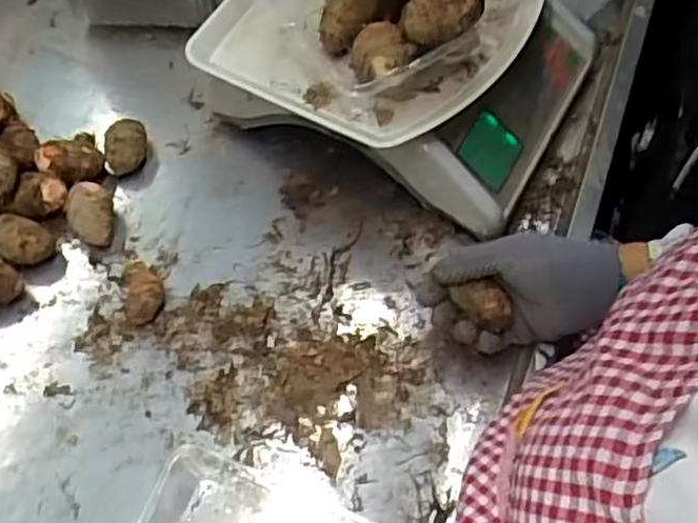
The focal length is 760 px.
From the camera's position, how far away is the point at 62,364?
2.044 ft

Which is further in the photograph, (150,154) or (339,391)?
(150,154)

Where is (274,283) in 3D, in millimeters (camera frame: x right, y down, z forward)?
(-66, 19, 661)

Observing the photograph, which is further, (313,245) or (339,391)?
(313,245)

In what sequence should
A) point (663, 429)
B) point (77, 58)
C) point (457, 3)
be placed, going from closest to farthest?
point (663, 429)
point (457, 3)
point (77, 58)

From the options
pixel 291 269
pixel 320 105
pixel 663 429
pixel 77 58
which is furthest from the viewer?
pixel 77 58

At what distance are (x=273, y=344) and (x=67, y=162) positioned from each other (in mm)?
256

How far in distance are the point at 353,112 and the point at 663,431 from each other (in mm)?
383

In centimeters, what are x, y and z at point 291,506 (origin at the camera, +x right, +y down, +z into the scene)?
(-4.3, 18.3, 56.4)

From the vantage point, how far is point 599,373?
0.314 metres

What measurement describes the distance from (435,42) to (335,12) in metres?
0.091

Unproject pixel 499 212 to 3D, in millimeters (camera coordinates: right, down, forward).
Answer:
(136, -45, 687)

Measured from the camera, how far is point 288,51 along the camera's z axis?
0.622 m

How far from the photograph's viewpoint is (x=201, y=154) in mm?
723

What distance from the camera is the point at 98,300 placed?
65.5 cm

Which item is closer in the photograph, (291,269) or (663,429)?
(663,429)

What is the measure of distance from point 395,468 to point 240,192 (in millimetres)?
290

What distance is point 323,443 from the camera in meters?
0.589

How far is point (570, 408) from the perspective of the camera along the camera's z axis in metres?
0.320

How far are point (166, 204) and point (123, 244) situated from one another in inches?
2.15

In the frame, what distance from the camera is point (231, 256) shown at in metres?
0.672

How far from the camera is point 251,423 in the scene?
0.598 meters

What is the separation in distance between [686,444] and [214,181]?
0.530 meters
